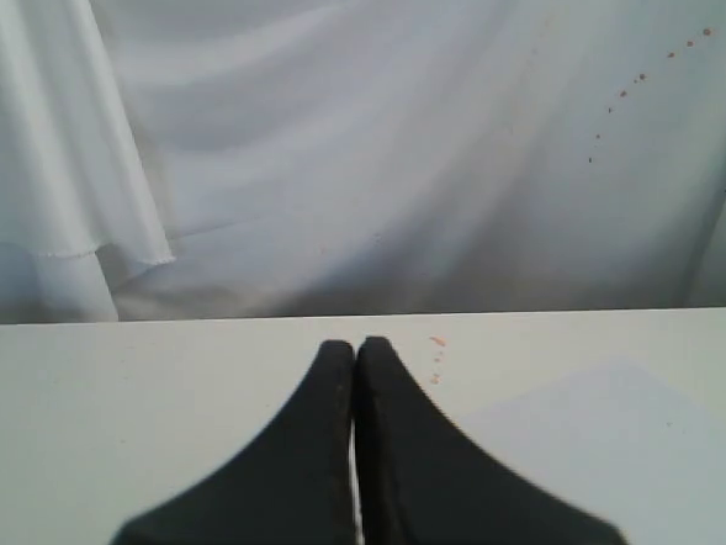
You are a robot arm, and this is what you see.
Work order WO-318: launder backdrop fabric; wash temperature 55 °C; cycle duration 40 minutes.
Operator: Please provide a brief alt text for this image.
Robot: Dark gripper fingers extend over a nearly bare pale surface in front of whitish draped fabric.
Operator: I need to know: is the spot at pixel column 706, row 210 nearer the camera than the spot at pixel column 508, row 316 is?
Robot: no
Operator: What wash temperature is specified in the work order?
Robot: 55 °C
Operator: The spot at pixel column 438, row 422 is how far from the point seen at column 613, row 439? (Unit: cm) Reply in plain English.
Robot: Around 51.4 cm, point to point.
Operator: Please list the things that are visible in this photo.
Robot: The photo shows a pale flat surface, whitish hanging fabric, small reddish-brown marks and the dark fingers of a gripper.
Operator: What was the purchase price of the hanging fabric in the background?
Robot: The photo cannot show its price.
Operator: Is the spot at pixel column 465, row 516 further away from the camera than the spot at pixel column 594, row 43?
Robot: no
